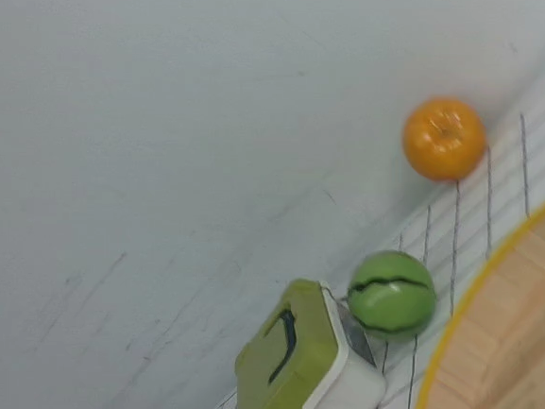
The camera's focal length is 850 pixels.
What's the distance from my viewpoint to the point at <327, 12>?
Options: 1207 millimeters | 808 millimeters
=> 808 millimeters
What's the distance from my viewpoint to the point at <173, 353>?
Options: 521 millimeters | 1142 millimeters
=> 1142 millimeters
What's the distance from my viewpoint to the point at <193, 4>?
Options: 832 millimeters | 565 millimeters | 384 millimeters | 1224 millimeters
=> 832 millimeters
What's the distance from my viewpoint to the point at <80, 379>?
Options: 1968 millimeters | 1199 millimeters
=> 1199 millimeters
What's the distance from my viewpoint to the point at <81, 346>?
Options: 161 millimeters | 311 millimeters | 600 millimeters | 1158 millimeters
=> 1158 millimeters
